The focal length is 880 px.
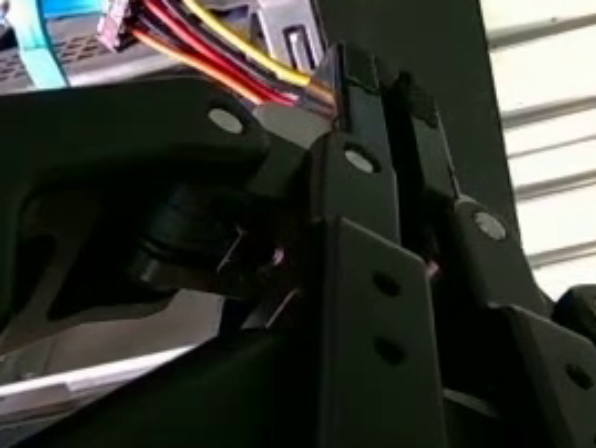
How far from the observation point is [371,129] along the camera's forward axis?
0.135 m

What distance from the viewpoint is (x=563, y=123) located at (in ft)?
1.311

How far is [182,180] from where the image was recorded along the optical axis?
0.105 metres

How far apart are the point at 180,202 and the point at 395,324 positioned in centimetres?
3.2

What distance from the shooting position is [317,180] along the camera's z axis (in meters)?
0.113

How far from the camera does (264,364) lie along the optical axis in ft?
0.284

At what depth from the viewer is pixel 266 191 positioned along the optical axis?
112mm

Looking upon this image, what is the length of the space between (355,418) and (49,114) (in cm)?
4.7

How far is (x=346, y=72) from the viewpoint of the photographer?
15.2cm

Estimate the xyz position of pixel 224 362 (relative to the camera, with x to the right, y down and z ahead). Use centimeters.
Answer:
(-0.7, 1.3, 8.5)

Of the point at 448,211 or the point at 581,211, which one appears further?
the point at 581,211

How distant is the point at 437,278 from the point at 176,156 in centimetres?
4.0

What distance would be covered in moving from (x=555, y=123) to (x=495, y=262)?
0.988 feet

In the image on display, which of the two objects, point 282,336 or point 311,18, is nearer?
point 282,336

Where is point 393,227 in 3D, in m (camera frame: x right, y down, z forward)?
(0.012, 0.000, 0.111)

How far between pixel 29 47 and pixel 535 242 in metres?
0.297

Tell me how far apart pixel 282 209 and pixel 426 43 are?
0.097m

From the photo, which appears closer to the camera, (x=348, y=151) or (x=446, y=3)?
(x=348, y=151)

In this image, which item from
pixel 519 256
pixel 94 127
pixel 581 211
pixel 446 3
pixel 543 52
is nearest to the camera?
pixel 94 127

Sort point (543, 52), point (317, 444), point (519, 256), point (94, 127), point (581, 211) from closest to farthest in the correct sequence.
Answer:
point (317, 444) → point (94, 127) → point (519, 256) → point (543, 52) → point (581, 211)

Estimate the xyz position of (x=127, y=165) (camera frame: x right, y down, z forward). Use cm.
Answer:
(-1.9, -0.7, 9.7)

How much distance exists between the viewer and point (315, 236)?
0.100 meters

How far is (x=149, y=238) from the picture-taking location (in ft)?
0.353
